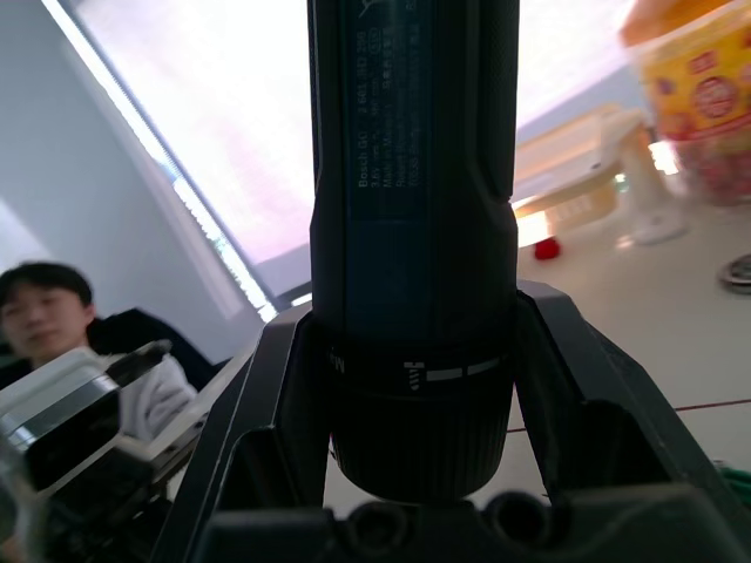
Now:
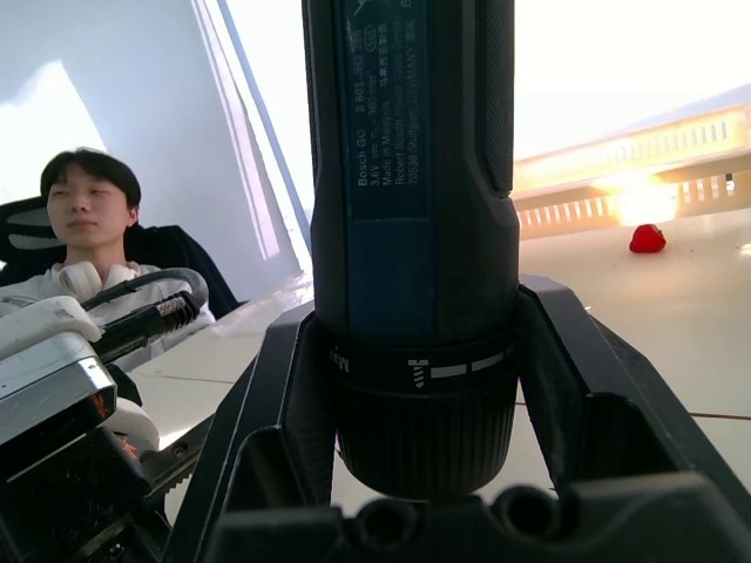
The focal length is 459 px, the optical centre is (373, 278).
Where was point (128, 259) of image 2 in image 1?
[96, 354]
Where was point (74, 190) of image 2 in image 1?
[26, 305]
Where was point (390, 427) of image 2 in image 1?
on the gripper
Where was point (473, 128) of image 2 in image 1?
on the gripper
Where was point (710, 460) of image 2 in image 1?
on the gripper
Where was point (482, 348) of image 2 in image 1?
on the gripper
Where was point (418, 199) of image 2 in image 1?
on the gripper
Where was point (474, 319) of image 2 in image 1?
on the gripper
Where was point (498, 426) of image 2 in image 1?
on the gripper
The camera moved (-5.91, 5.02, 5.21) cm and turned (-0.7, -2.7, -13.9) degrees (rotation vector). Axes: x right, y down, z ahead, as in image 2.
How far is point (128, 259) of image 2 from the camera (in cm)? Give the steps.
Same point in image 1: (96, 354)
Lens distortion: small
Corrected for the turn = (96, 354) rotated by (0.7, 2.7, 13.9) degrees = (116, 282)
Parallax in y = 282 − 259 = 23 px
Pixels from centre = 282 − 278 = 4 px
Depth = (focal length × move down − pixels from centre × move ahead) / parallax = (459 × 5.02 − 4 × 5.21) / 23 = (2304.18 − 20.84) / 23 = 2283.34 / 23 = 99.3 cm
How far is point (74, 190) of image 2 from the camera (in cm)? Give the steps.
Same point in image 1: (26, 305)
Lens distortion: small
Corrected for the turn = (26, 305) rotated by (0.7, 2.7, 13.9) degrees = (63, 220)
Parallax in y = 220 − 190 = 30 px
Pixels from centre = 220 − 278 = -58 px
Depth = (focal length × move down − pixels from centre × move ahead) / parallax = (459 × 5.02 − (-58) × 5.21) / 30 = (2304.18 − (-302.18)) / 30 = 2606.36 / 30 = 86.9 cm
